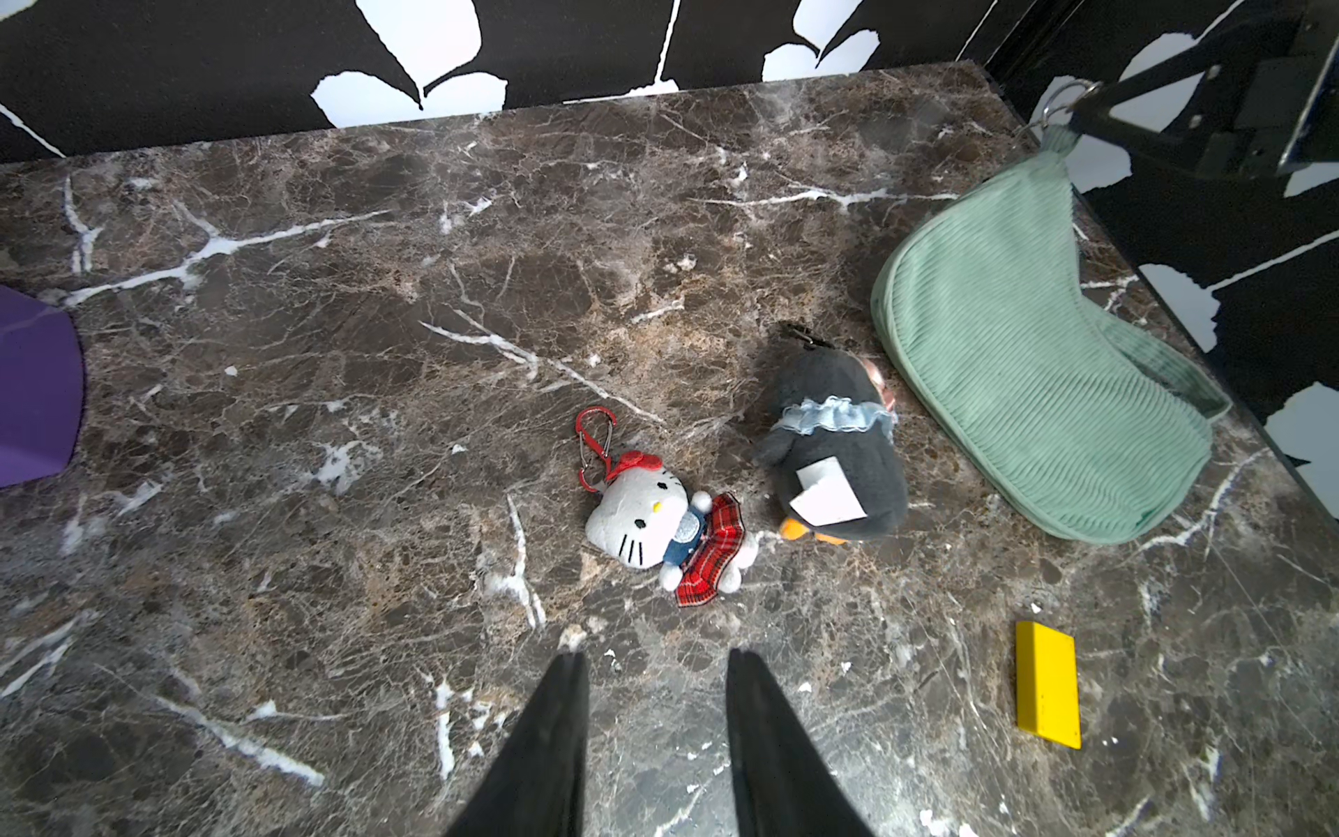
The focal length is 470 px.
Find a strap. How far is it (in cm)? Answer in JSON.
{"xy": [1160, 361], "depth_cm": 41.0}
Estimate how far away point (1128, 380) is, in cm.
39.1
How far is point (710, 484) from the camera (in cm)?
30.7
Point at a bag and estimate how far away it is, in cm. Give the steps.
Location: (1071, 405)
Endpoints: (950, 206), (1178, 504)
Span in pixels = √((1178 - 950)² + (504 - 206)²) = 375 px
True span ≈ 27.6 cm
Distance = focal length × true span / span in pixels = 470 × 27.6 / 375 = 34.6 cm
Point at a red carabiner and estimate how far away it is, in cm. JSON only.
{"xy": [597, 408], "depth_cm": 30.9}
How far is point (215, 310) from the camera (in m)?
0.28
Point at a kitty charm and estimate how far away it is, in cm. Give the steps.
Location: (644, 524)
Endpoints: (618, 559), (676, 476)
Span in pixels = √((676 - 618)² + (559 - 476)²) = 101 px
True span ≈ 5.2 cm
Distance = focal length × true span / span in pixels = 470 × 5.2 / 101 = 24.2 cm
